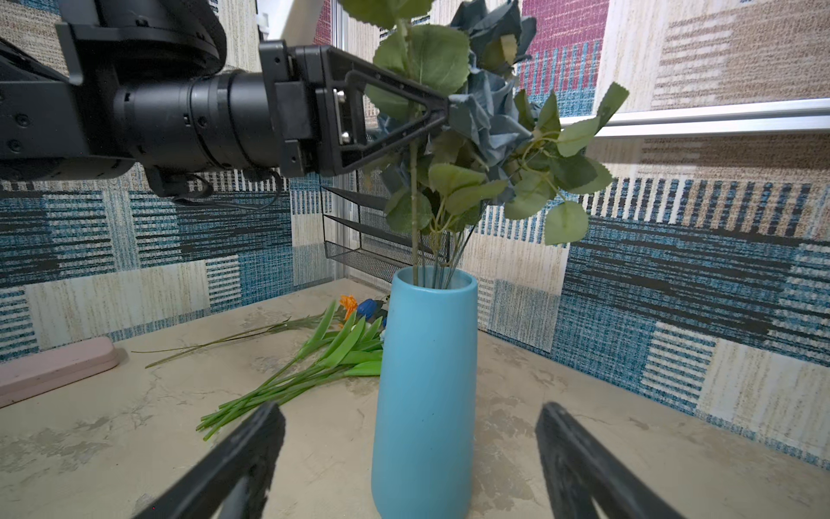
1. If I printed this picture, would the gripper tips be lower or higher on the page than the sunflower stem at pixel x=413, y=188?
Lower.
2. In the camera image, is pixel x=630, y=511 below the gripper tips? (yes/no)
Yes.
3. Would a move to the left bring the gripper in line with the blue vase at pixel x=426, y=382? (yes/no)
No.
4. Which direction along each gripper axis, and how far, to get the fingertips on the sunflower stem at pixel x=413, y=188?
Right 0.5 cm, up 3.5 cm, forward 14.2 cm.
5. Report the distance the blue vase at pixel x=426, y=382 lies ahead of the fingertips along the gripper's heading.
9.8 cm.
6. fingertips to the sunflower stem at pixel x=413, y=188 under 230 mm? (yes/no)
Yes.
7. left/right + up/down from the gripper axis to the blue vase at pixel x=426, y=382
Right 1.5 cm, down 9.5 cm.
